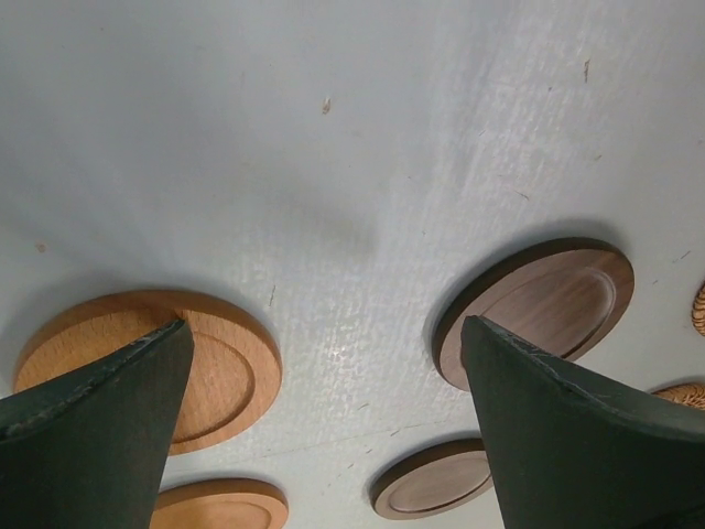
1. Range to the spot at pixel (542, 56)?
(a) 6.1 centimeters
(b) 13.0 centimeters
b
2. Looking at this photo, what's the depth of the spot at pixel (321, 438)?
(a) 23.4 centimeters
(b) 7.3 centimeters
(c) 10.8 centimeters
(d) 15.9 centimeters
a
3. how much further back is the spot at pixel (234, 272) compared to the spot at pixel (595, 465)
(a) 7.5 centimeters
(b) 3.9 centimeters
a
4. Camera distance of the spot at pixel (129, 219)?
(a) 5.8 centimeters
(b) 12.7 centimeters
b
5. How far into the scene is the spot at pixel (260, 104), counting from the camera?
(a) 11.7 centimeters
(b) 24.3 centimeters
a
